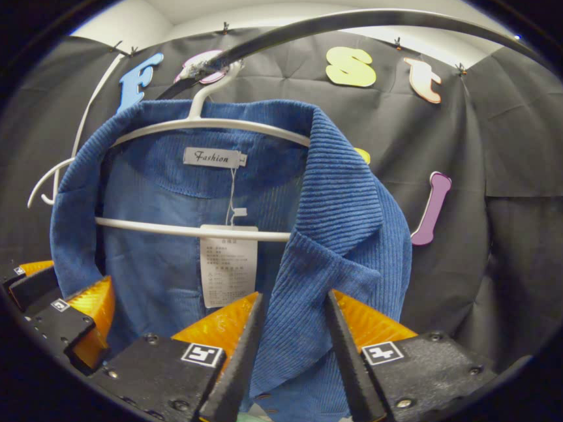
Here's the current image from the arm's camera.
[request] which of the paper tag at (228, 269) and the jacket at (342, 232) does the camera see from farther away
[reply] the paper tag
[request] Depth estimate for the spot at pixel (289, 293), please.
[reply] 13.6 centimeters
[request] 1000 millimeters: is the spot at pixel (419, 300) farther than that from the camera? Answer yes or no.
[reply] no
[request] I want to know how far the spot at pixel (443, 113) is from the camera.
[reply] 55.2 centimeters
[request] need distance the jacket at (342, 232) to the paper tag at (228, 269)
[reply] 10.6 centimeters
